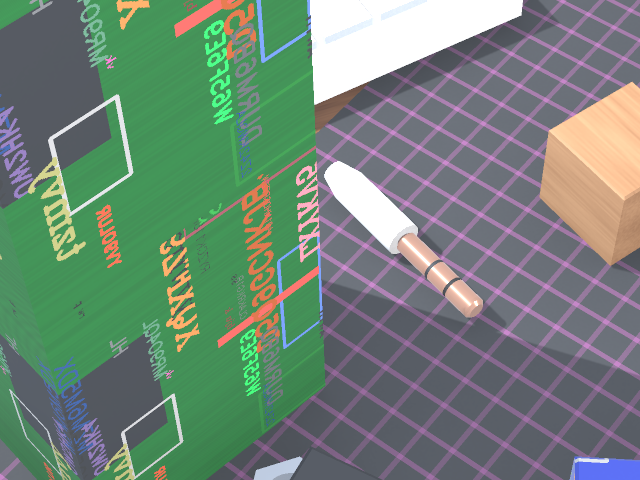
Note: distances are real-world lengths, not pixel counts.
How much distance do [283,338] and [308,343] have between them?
1.3 cm

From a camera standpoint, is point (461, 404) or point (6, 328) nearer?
point (6, 328)

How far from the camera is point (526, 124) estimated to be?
45.6 centimetres

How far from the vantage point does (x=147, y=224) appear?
11.87 inches

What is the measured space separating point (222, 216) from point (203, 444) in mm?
78

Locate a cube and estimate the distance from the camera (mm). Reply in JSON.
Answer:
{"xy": [598, 173], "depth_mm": 407}

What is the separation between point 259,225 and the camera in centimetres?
33.1

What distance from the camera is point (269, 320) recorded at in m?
0.36

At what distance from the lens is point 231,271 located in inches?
13.18

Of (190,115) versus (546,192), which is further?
(546,192)

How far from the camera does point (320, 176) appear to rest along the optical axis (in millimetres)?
446

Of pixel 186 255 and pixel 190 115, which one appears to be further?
pixel 186 255

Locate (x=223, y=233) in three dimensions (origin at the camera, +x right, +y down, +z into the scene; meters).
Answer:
(-0.020, -0.001, 0.323)

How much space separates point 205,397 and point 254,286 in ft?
0.11

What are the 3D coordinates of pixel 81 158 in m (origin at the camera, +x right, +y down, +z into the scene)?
(-0.042, -0.014, 0.275)

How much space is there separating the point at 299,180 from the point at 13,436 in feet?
0.34

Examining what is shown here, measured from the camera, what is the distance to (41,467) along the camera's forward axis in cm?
37.5

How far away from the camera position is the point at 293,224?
1.119 ft
